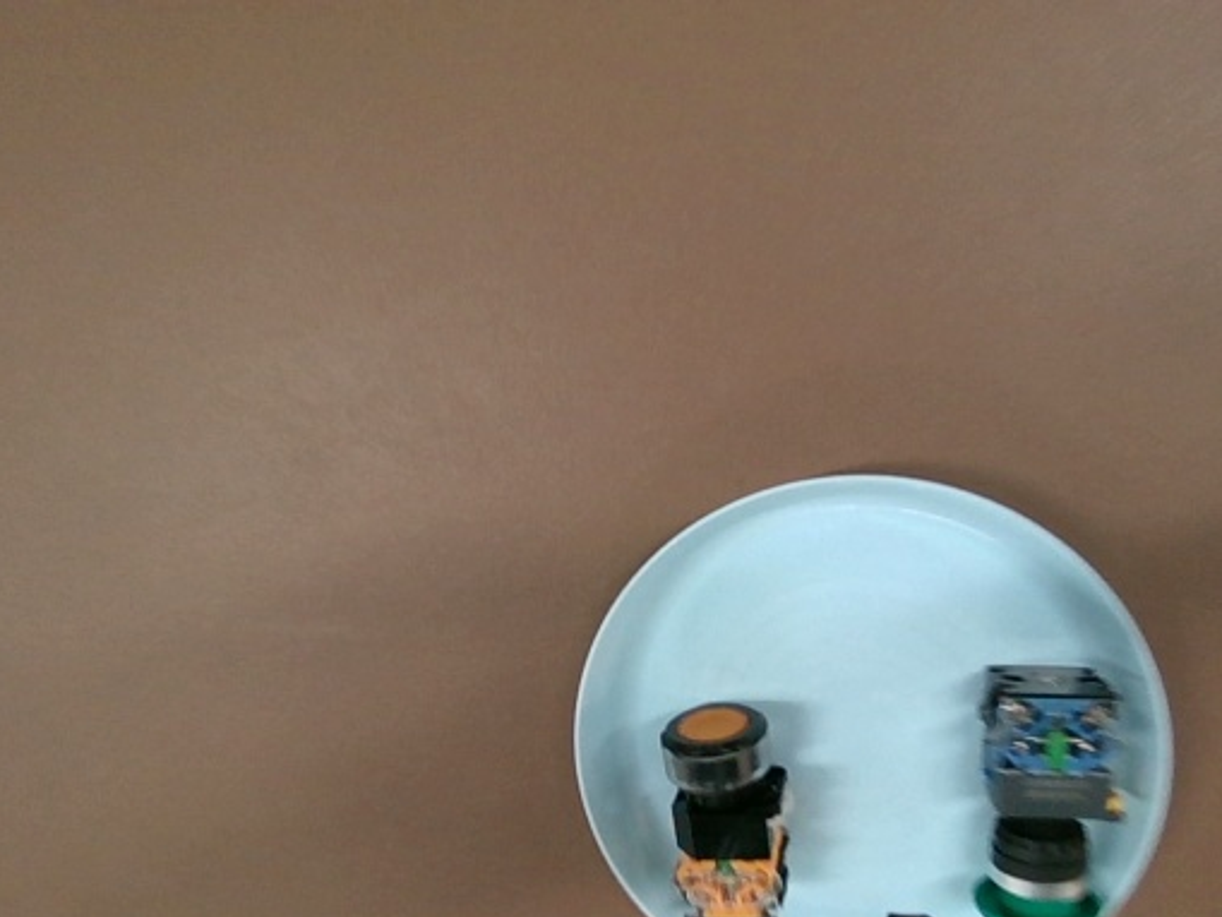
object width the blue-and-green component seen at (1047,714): 3.6 centimeters
